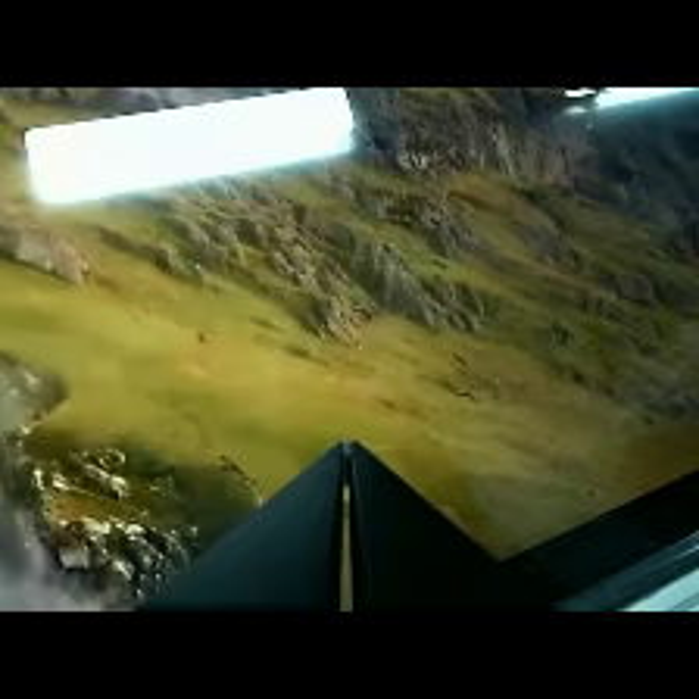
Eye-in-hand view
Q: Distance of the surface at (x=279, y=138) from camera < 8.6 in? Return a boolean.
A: false
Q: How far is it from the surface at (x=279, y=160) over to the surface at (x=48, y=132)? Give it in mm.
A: approx. 122 mm
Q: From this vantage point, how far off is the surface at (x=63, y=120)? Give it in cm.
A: approx. 39.0 cm
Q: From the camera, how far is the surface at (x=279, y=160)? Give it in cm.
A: approx. 42.2 cm
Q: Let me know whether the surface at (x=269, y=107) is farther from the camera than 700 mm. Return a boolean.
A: false
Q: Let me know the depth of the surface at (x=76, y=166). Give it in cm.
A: approx. 38.6 cm
